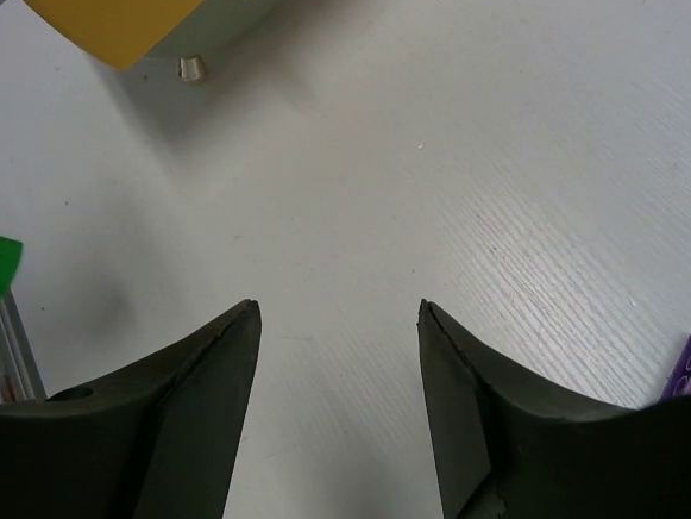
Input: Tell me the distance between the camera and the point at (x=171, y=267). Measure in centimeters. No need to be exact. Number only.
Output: 37
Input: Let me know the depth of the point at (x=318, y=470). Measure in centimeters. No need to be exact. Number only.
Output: 29
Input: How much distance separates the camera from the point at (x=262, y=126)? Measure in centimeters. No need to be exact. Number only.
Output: 38
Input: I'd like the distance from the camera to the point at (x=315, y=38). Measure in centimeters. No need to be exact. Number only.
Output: 39
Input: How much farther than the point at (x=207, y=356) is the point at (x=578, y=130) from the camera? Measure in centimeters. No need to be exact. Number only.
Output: 20
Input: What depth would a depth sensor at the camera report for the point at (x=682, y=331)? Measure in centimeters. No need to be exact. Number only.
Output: 25
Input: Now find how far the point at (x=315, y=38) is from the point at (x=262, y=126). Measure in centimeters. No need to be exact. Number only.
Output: 9
